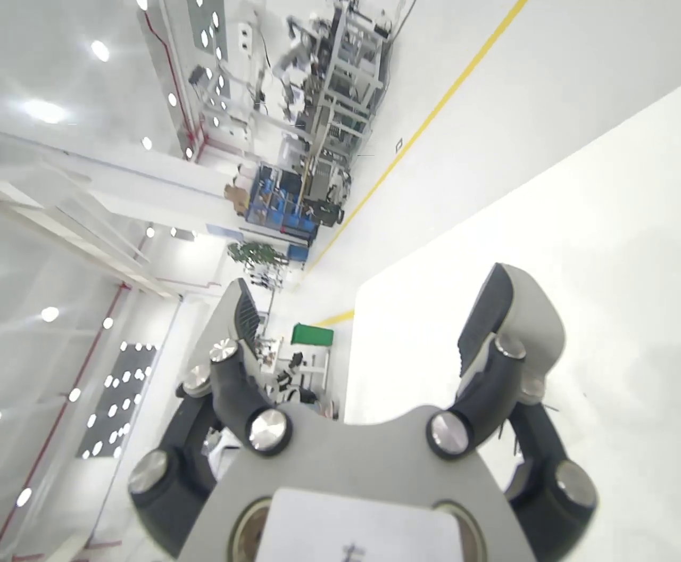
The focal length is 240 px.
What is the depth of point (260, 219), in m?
5.244
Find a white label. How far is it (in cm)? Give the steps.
Position in the image: (351, 526)
Endpoints: (265, 525), (459, 525)
Apparent span = 459 - 265 = 194 px
True span ~ 3.5 cm
Depth = focal length * true span / apparent span = 240 * 3.5 / 194 = 4.3 cm
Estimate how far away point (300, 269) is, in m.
6.146
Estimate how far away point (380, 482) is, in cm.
5.0
